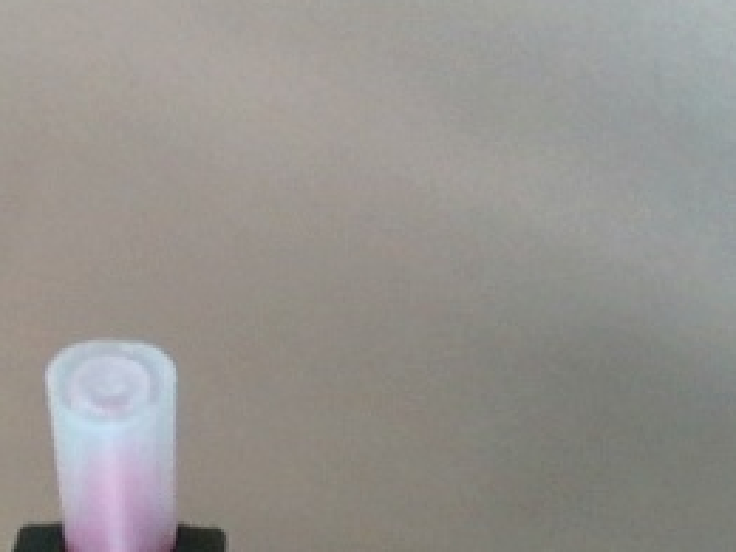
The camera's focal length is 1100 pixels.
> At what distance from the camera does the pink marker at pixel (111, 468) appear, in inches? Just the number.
5.3
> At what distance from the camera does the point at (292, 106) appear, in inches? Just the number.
14.6
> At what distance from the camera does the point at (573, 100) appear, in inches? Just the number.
15.2
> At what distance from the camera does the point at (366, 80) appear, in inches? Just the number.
14.6
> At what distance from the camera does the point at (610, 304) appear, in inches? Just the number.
16.6
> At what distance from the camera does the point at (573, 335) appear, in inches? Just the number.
16.7
